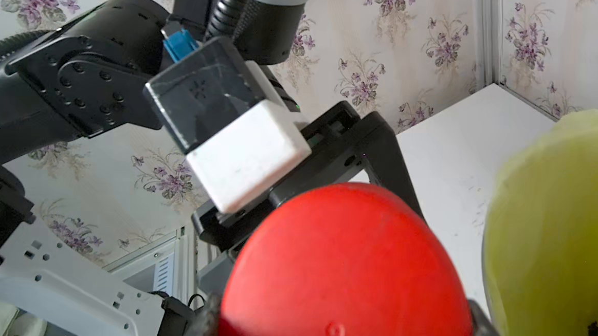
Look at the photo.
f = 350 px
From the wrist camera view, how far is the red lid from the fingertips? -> About 2 cm
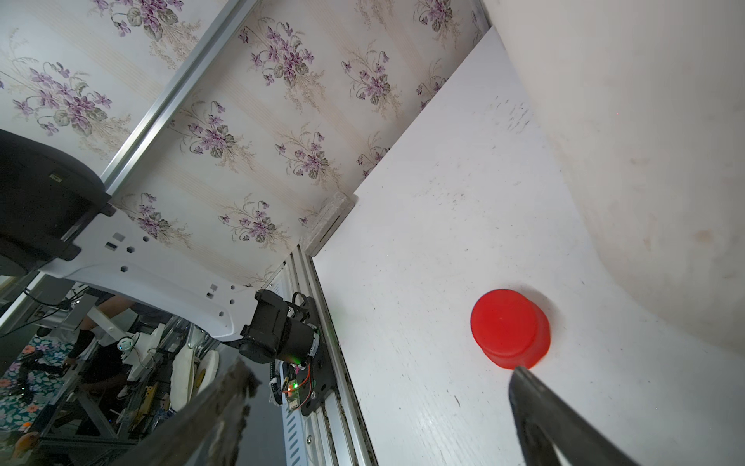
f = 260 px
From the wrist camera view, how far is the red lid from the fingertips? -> About 21 cm
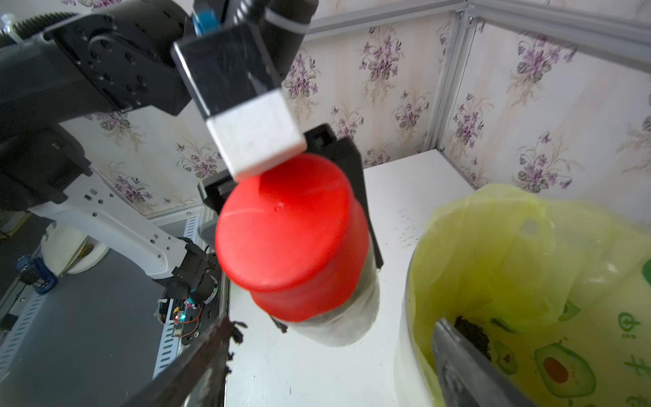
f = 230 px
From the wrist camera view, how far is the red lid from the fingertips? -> About 5 cm
